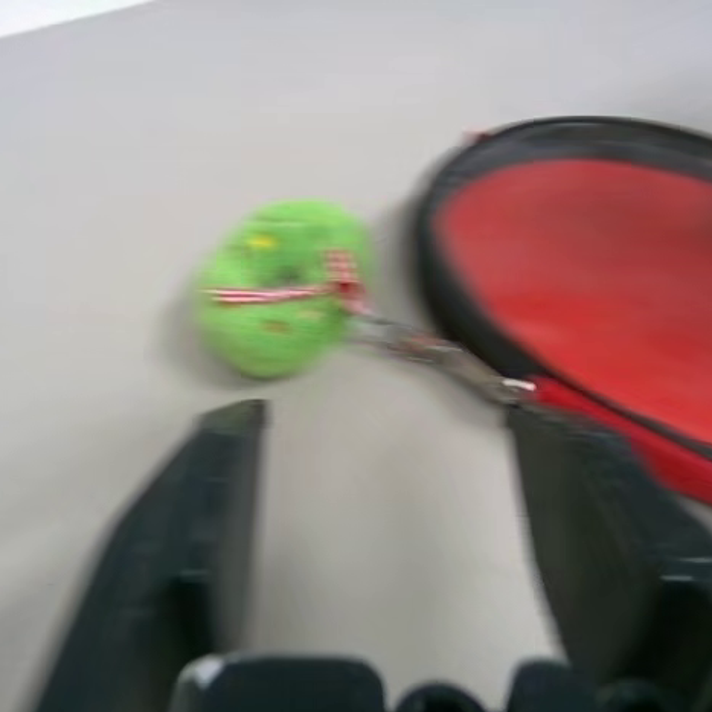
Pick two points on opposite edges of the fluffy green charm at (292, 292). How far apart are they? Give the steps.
Actual span ≈ 5.3 cm
Opposite edges: (228, 236), (343, 336)
Apparent span = √((343 − 228)² + (336 − 236)²) = 152 px
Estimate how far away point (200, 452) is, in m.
0.079
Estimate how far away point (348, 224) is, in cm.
20.9
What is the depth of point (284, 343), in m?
0.177
